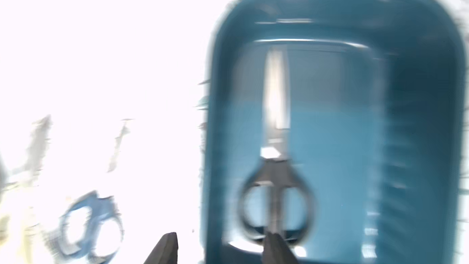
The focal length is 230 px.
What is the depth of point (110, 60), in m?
0.237
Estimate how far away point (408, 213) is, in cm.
18.3
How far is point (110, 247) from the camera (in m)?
0.239
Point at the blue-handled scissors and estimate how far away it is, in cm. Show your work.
Pixel: (101, 210)
Endpoints: (83, 256), (102, 197)
Size in the image = sqrt((102 - 83)^2 + (256 - 197)^2) = 62 px
Actual size ≈ 6.5 cm
Depth = focal length * actual size / size in the image = 230 * 6.5 / 62 = 24.1 cm
